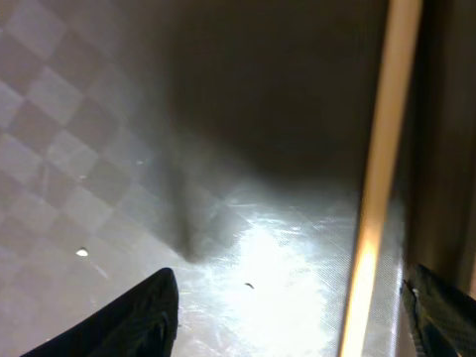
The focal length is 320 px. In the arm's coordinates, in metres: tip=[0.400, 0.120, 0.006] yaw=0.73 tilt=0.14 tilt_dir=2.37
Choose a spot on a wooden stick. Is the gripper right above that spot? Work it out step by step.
Wooden stick: at (358, 308)
Going straight down, the gripper lands at: (285, 268)
Offset right in the image ≈ 0.025 m
Offset up in the image ≈ -0.016 m
Image right, in the arm's axes = (cos(yaw), sin(yaw)) = (cos(0.73), sin(0.73)) = (0.745, 0.667)
Image up, in the arm's axes = (-sin(yaw), cos(yaw)) = (-0.667, 0.745)
Move = offset right × image right + offset up × image up = 0.025 × (0.745, 0.667) + (-0.016) × (-0.667, 0.745) = (0.029, 0.005) m
New position = tip + move = (0.400, 0.120) + (0.029, 0.005) = (0.429, 0.125) m
Length of the move = √(0.029² + 0.005²) = 0.029 m
Lined up (within 0.02 m)? 0.029 ≥ 0.02, so no
